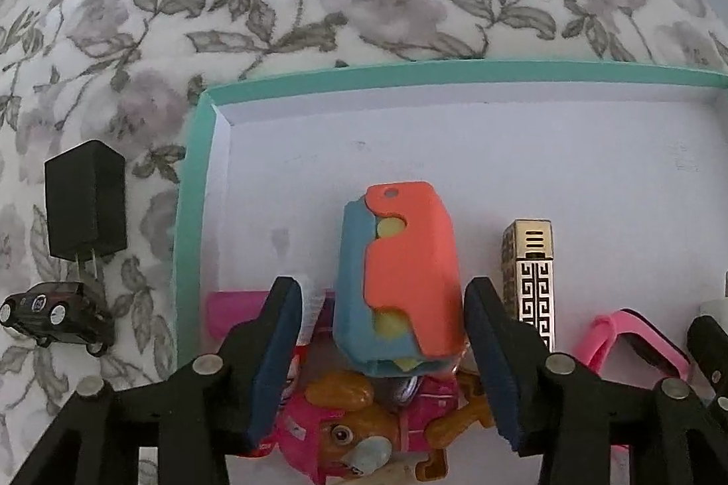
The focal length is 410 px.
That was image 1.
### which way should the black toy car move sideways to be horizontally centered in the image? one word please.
right

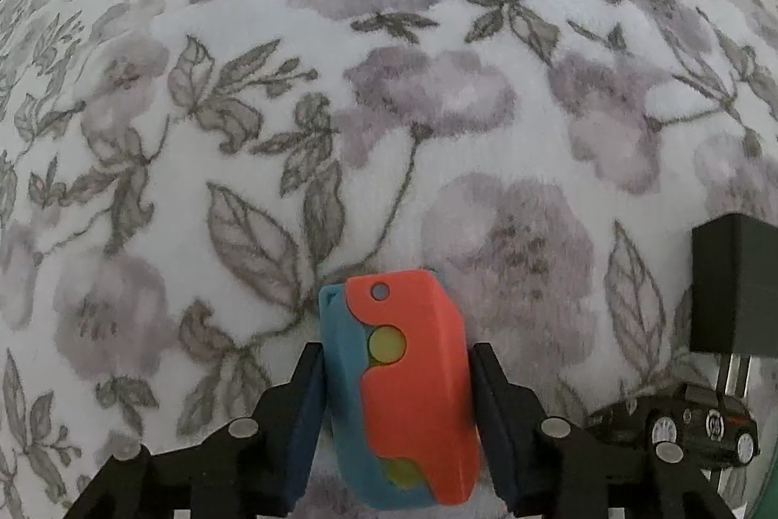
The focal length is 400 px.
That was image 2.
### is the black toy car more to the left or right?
right

